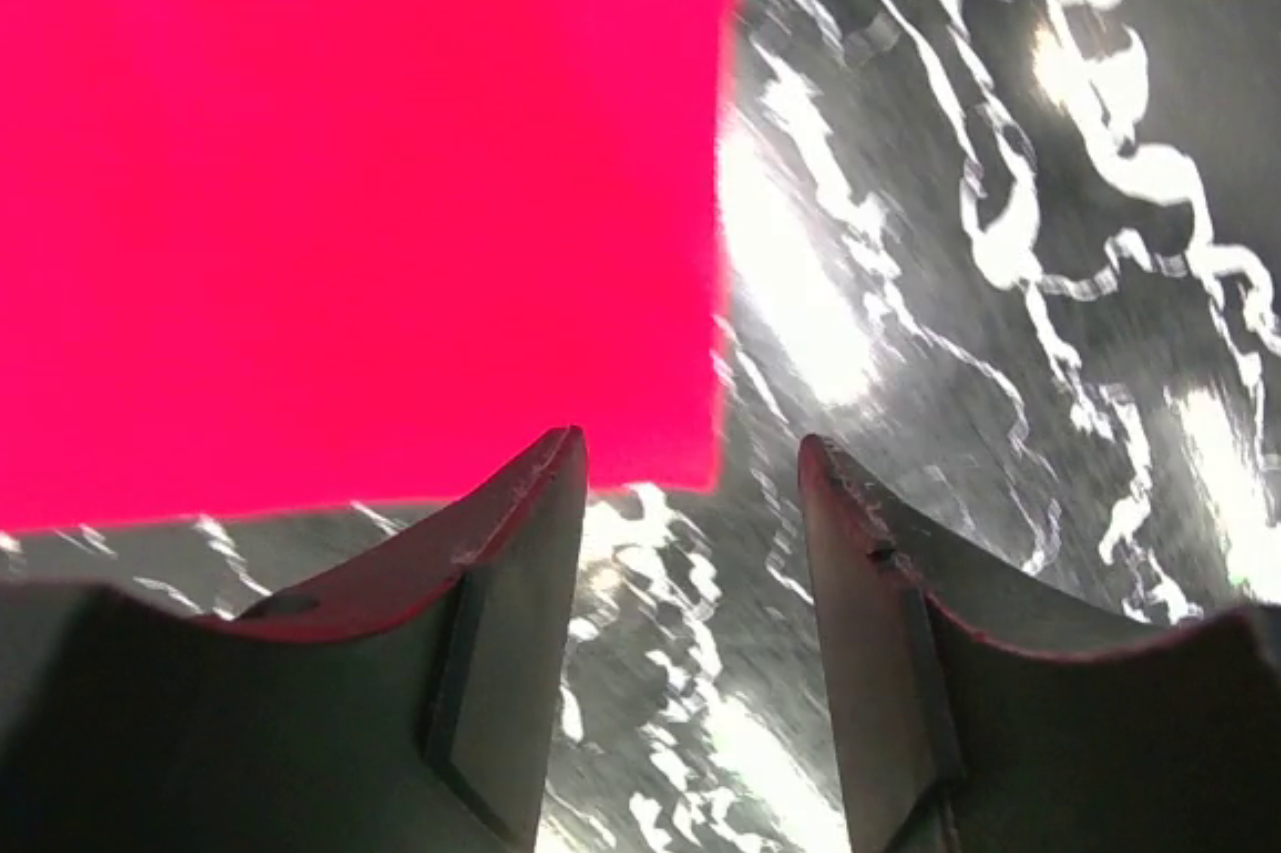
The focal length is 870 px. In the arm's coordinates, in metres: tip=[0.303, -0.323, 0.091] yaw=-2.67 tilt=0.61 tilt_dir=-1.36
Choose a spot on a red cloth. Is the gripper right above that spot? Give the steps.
Red cloth: pixel (353, 96)
Spot straight below the gripper: (654, 369)
Offset right in the picture ≈ -0.061 m
Offset up in the picture ≈ 0.060 m
Picture right, in the arm's axes = (cos(yaw), sin(yaw)) = (cos(-2.67), sin(-2.67)) = (-0.891, -0.454)
Picture up, in the arm's axes = (-sin(yaw), cos(yaw)) = (0.454, -0.891)
Move = offset right × picture right + offset up × picture up = -0.061 × (-0.891, -0.454) + 0.060 × (0.454, -0.891) = (0.082, -0.026) m
Target = tip + move = (0.303, -0.323) + (0.082, -0.026) = (0.385, -0.349) m
Distance to move = √(0.082² + (-0.026)²) = 0.086 m
Lined up (within 0.02 m)? 0.086 ≥ 0.02, so no
